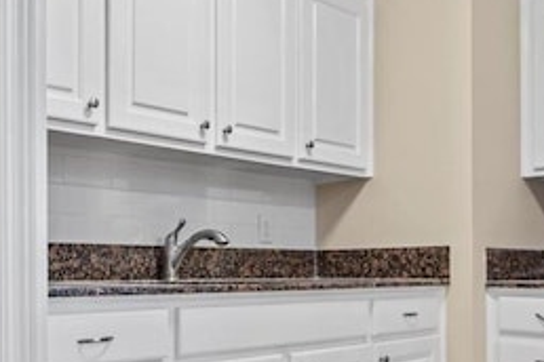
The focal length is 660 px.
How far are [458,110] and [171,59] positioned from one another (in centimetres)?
118

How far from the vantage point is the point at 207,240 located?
254cm

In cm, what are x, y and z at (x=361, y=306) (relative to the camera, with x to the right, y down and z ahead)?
(29, 43, 229)

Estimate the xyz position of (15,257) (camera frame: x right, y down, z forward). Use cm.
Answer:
(-48, 14, 116)

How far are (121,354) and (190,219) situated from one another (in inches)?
45.3

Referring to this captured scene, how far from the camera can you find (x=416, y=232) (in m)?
2.86

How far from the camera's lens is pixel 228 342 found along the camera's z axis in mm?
1789

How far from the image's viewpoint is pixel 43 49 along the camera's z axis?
1.24 m

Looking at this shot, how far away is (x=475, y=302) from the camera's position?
2678mm

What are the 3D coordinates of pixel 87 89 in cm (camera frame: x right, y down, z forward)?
(-57, -28, 198)

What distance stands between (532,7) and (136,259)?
1.99 m

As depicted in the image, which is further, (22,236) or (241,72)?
(241,72)

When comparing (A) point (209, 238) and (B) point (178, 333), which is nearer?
(B) point (178, 333)

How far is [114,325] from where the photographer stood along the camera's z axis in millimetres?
1509

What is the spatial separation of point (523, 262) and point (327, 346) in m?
1.22

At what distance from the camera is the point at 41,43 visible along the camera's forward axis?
4.07 ft

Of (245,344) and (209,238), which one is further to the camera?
(209,238)

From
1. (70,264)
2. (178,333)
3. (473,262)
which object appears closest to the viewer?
(178,333)

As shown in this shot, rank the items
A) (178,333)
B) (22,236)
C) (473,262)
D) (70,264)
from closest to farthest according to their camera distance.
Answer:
(22,236) → (178,333) → (70,264) → (473,262)

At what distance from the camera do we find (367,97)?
3.05 meters

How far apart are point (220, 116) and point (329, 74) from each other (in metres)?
0.67

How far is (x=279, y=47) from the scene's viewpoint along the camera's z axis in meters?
2.64

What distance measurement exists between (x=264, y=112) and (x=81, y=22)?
0.83 m
